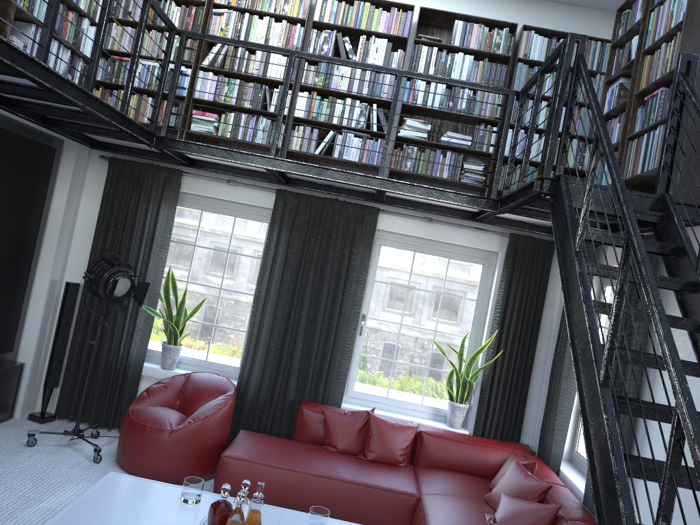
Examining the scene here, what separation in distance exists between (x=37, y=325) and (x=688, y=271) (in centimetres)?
496

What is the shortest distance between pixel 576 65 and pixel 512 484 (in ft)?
9.00

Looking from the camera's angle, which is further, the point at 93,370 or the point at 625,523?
the point at 93,370

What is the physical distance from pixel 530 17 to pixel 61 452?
5.37 meters

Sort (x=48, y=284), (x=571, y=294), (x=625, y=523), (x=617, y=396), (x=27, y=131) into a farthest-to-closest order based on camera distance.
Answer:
(x=48, y=284), (x=27, y=131), (x=571, y=294), (x=617, y=396), (x=625, y=523)

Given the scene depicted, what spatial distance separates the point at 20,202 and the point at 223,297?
1.84 m

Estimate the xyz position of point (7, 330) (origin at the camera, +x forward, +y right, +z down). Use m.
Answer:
(4.98, -2.82, 0.76)

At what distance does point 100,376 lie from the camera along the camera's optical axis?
5322 millimetres

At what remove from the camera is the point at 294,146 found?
17.2 ft

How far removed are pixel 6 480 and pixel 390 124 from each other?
3.60 metres

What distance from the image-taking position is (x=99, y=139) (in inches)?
211

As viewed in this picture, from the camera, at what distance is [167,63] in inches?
179

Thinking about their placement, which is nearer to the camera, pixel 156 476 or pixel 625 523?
pixel 625 523

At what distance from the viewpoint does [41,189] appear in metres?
5.08

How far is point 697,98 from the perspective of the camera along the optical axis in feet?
10.3

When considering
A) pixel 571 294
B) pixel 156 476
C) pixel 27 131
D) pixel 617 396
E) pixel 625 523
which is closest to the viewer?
pixel 625 523

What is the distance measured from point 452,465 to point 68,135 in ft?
13.5

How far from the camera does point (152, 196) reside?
17.8 ft

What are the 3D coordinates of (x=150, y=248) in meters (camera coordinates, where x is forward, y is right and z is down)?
(5.37, -1.77, 0.09)

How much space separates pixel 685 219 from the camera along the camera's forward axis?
3300 mm

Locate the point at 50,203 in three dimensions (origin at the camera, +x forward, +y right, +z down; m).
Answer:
(5.29, -2.61, -0.30)

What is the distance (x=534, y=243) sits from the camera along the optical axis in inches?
208

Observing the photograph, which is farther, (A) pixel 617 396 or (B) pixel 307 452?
(B) pixel 307 452
